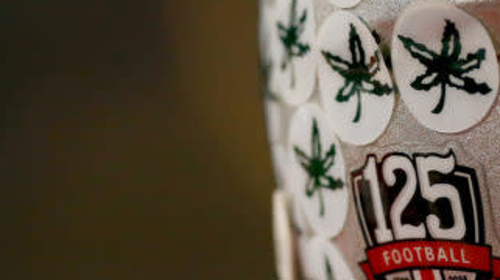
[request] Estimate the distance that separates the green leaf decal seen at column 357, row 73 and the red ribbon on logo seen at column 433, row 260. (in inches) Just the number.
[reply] 2.0
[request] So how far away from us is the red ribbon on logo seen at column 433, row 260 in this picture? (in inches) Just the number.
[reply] 17.9
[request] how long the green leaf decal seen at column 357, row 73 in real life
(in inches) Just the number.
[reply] 0.9
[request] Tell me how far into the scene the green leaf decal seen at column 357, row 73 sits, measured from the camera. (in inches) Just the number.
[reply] 18.3
